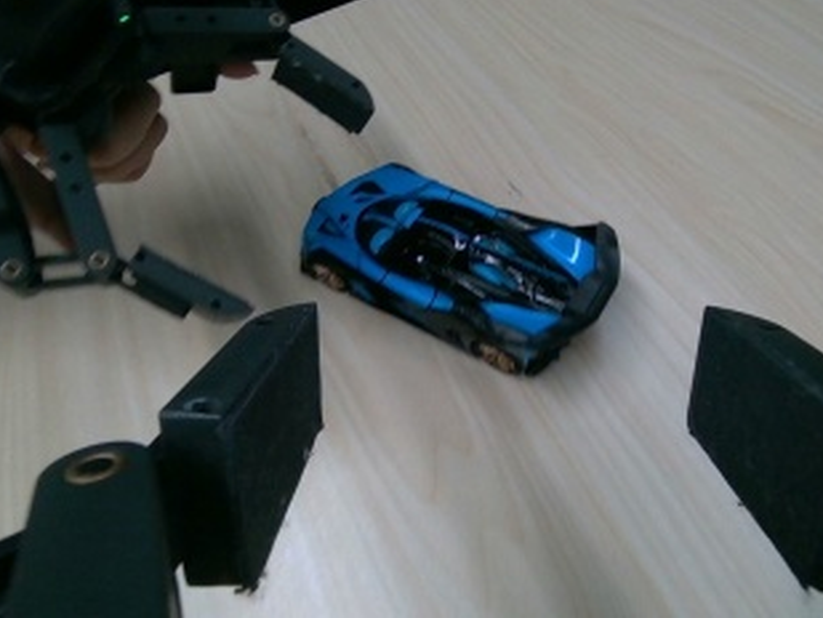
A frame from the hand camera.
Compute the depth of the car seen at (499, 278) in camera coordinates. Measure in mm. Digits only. 239
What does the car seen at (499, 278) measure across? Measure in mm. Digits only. 65
